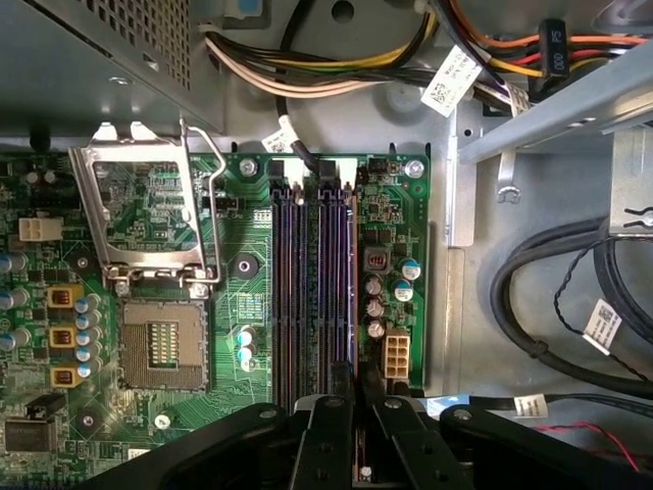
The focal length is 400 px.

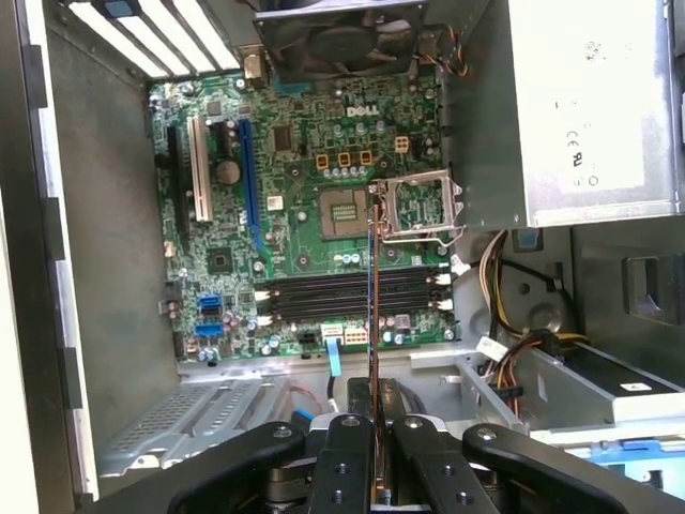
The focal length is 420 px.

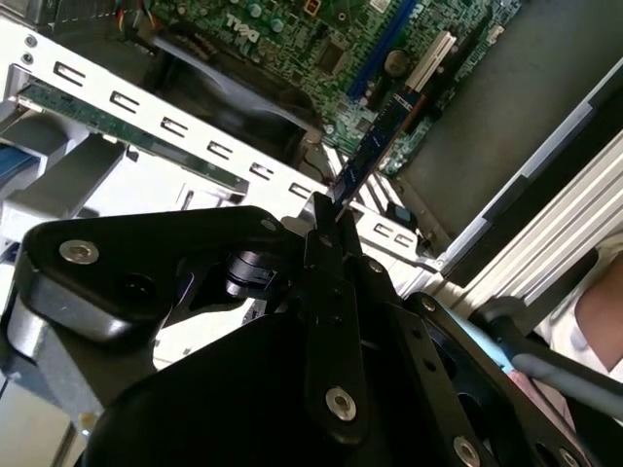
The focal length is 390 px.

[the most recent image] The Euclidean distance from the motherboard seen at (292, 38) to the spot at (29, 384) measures 28.9 cm.
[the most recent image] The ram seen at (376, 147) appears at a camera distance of 14.6 cm.
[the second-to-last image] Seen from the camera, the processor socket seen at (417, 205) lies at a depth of 35.4 cm.
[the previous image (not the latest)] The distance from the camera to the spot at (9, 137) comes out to 20.6 cm.
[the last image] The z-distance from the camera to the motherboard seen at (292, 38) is 29.7 cm.
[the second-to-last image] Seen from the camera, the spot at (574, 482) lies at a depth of 8.6 cm.
